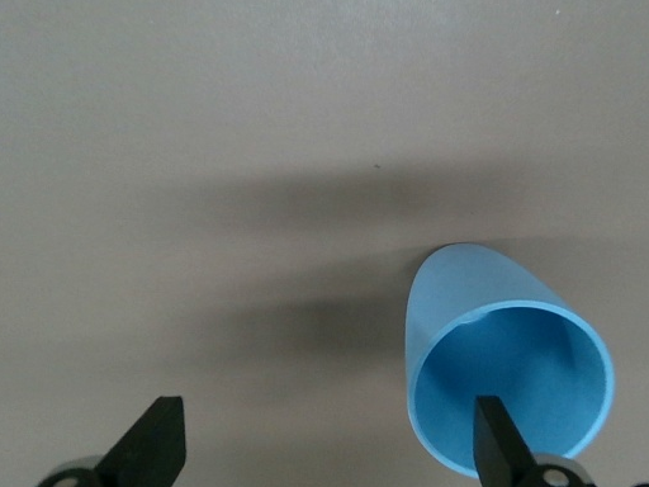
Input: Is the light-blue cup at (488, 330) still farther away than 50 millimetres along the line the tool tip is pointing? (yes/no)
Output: Yes.
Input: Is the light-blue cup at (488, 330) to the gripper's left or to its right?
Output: right
